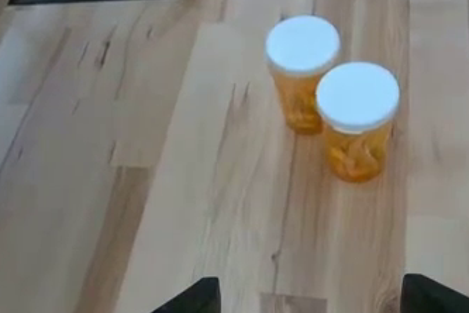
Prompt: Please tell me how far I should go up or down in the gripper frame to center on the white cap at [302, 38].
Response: Move the gripper 6.4 centimeters up.

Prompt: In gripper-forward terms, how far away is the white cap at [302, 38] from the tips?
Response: Roughly 20.0 centimeters ahead of the tips.

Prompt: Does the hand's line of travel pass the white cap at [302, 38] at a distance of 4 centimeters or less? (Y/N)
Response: N

